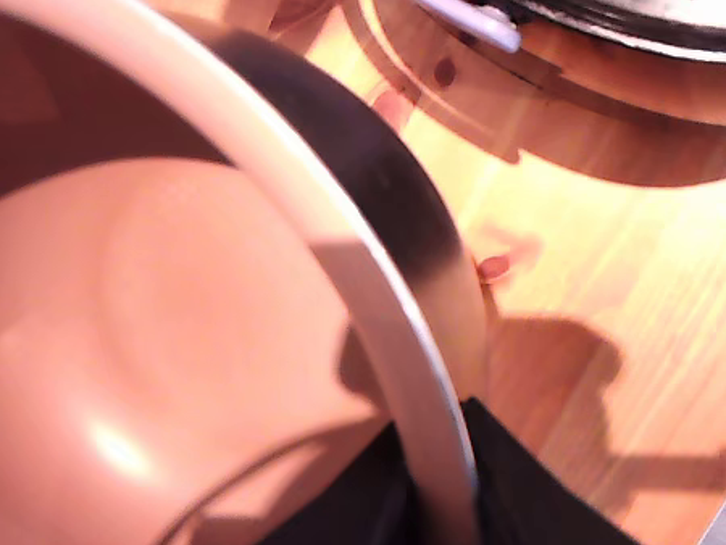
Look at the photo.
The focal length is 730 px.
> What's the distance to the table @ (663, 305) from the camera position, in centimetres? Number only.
28.3
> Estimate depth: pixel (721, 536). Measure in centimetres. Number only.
84.7
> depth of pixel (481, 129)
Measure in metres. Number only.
0.298
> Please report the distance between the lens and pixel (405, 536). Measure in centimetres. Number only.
10.1
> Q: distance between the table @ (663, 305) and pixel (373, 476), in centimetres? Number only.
21.6
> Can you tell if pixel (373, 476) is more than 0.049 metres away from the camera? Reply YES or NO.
YES
